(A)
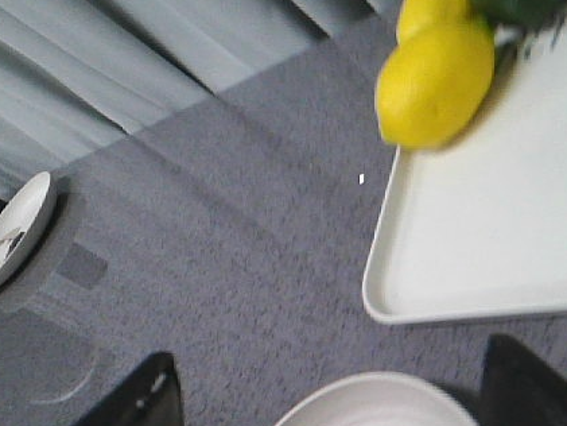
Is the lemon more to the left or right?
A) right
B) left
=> A
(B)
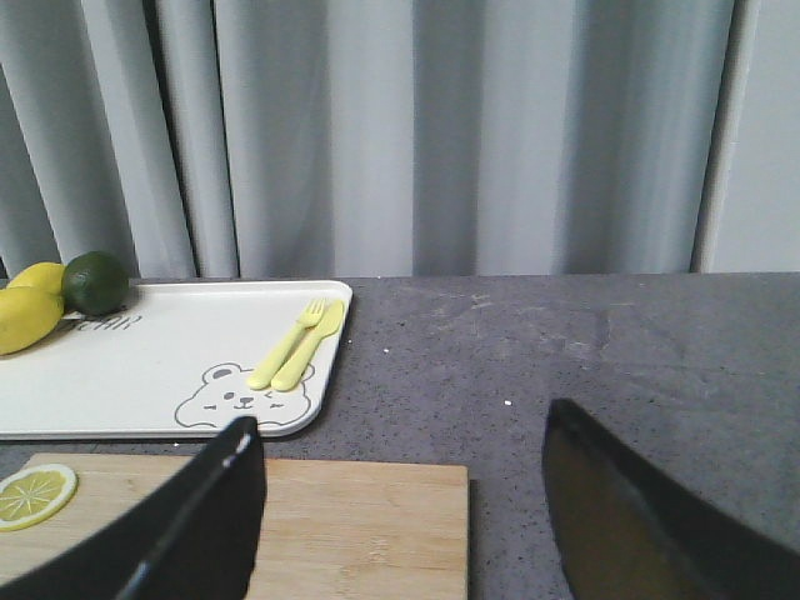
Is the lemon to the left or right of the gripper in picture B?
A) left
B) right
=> A
